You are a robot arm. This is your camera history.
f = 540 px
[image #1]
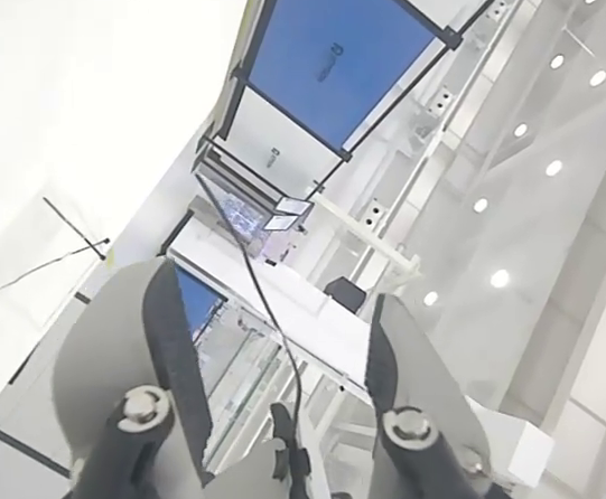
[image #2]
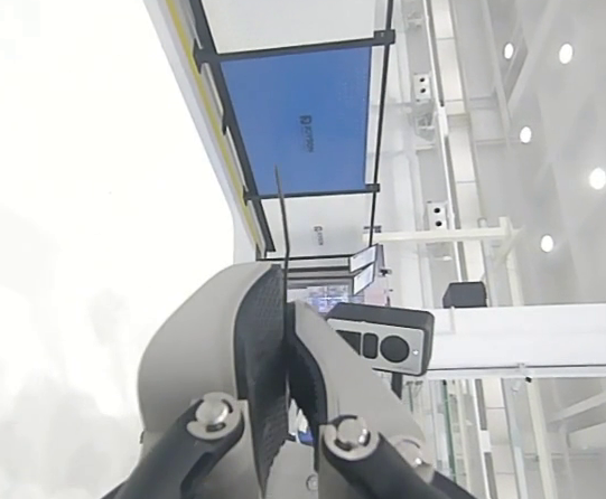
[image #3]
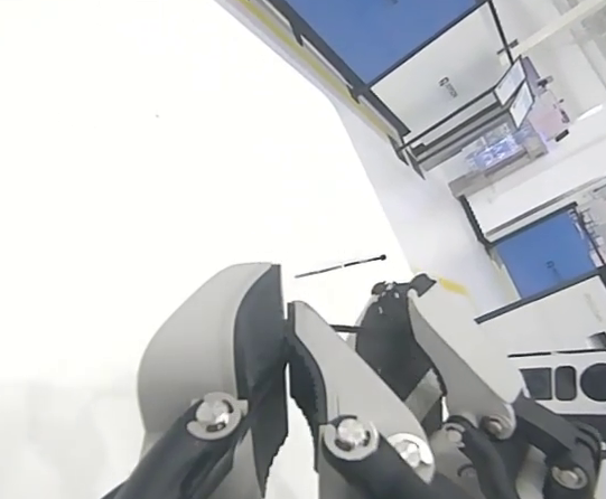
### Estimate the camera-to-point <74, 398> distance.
Its depth is about 0.6 feet.

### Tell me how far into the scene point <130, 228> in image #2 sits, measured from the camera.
Somewhere near 1.4 feet.

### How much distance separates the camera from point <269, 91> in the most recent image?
Around 1.8 feet.

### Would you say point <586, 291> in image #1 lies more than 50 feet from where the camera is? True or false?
false

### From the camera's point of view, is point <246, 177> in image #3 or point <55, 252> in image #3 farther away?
Point <246, 177> in image #3, I'd say.

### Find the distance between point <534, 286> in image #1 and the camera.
Roughly 18.4 feet from the viewpoint.

